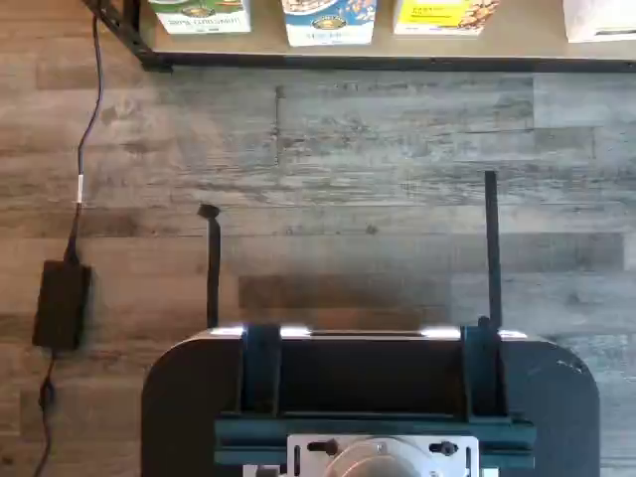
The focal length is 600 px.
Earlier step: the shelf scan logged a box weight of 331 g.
> The surface at (313, 319) or the surface at (239, 386), which one's closer?
the surface at (239, 386)
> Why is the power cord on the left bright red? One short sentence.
The cord on the left is black, not red.
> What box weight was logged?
331 g
> Could you estimate how far the power adapter near (63, 304) is from the camera? I need it in m.
0.980 m
> 1 m: is the surface at (302, 396) farther than that from the camera? (yes/no)
no
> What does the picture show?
A dark robot base or gripper assembly sits over a wood-plank floor, with a black power adapter and cord on the left and boxes on a shelf at the top.
> How far do you reckon the surface at (239, 386) is from the power adapter near (63, 304)? I need it in m.
0.480 m
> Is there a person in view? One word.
No
